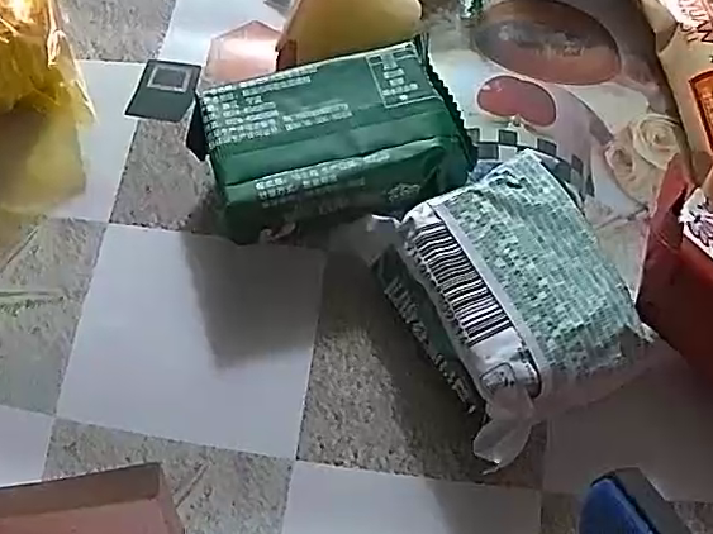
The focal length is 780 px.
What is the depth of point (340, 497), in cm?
18.9
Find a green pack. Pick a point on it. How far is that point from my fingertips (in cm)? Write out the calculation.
Where the fingertips would meet: at (245, 454), depth: about 13.1 cm
Green pack: at (331, 139), depth: about 20.9 cm
Forward = object depth - fingertip depth = 20.9 - 13.1 = 7.8 cm
Right of the fingertips: about 2.3 cm
Down from the fingertips: about -6.5 cm
Straight-line distance = sqrt(forward^2 + right^2 + down^2) = sqrt(7.8^2 + 2.3^2 + (-6.5)^2) = 10.4 cm
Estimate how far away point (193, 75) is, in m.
0.253
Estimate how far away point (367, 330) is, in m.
0.209
